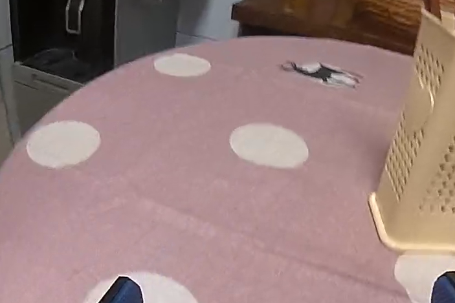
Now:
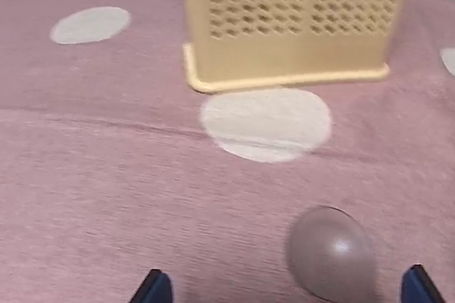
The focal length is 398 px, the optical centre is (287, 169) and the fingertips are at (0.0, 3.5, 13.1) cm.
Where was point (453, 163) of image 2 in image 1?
out of view
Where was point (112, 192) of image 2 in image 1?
out of view
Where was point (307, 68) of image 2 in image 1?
out of view
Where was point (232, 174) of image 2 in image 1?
out of view
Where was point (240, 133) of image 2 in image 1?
[427, 294]
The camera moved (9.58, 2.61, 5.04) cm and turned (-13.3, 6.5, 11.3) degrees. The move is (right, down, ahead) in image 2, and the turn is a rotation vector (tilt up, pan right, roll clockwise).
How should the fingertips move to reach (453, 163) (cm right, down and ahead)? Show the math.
In image 1: out of view, so can't triangulate
Estimated depth ≈ 20.9 cm
Right of the camera ≈ 9.3 cm
Down from the camera ≈ -0.4 cm
From the fingertips = (right, down, depth) − fingertips = (9.3, -0.4, 20.9) − (0.0, 3.5, 13.1) = (9.3, -3.9, 7.8) cm
Between the fingers? no
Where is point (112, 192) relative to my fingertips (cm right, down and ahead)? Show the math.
In image 1: out of view, so can't triangulate
Estimated depth ≈ 17.6 cm
Right of the camera ≈ -8.3 cm
Down from the camera ≈ 1.1 cm
From the fingertips = (right, down, depth) − fingertips = (-8.3, 1.1, 17.6) − (0.0, 3.5, 13.1) = (-8.3, -2.4, 4.5) cm
Between the fingers? no
